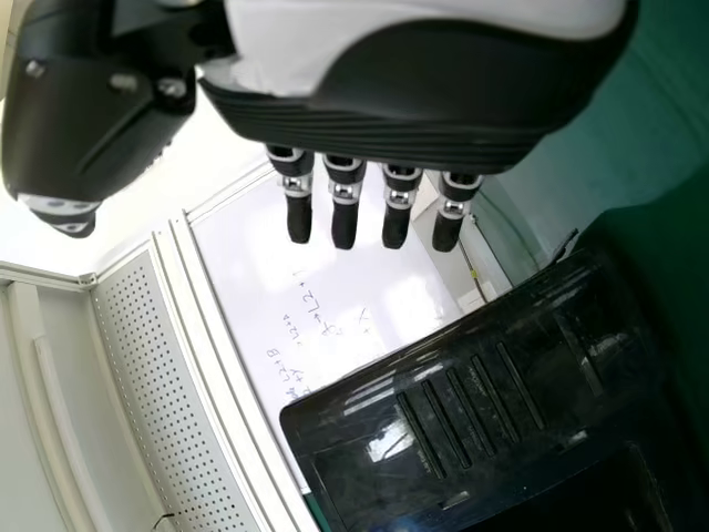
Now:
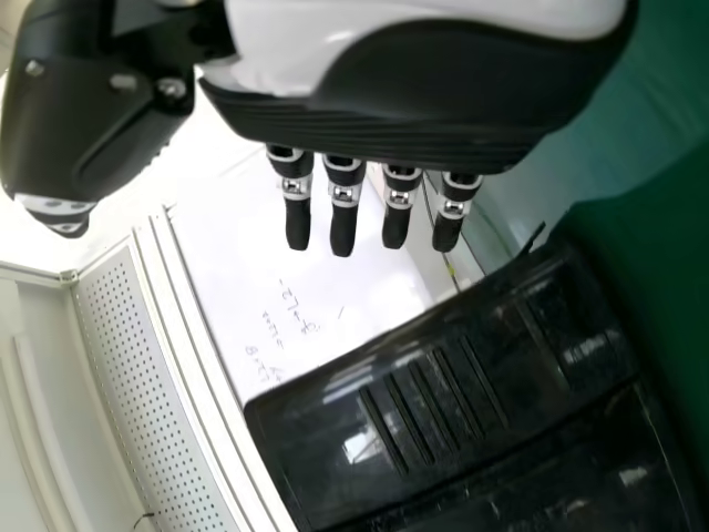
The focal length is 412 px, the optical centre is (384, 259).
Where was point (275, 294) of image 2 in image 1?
[295, 296]
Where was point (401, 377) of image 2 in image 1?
[439, 383]
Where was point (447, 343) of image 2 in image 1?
[483, 348]
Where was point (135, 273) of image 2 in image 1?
[155, 276]
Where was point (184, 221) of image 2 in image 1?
[204, 225]
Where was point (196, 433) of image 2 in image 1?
[216, 434]
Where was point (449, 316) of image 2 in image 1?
[485, 322]
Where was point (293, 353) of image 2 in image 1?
[314, 355]
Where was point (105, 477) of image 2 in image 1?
[125, 479]
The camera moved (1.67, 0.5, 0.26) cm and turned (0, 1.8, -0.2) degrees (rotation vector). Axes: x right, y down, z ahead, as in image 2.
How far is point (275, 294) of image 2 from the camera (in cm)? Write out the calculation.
Match in image 1: (295, 296)
Lens distortion: small
Corrected for the turn = (295, 296) rotated by (0, -1.8, 0.2) degrees = (281, 296)
Parallax in x = 281 − 275 = 6 px, too small to triangulate
Estimated depth ≈ 80.5 cm
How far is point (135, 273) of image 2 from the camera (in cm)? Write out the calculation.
Match in image 1: (155, 276)
Lens distortion: too large to triangulate
Estimated depth ≈ 85.4 cm
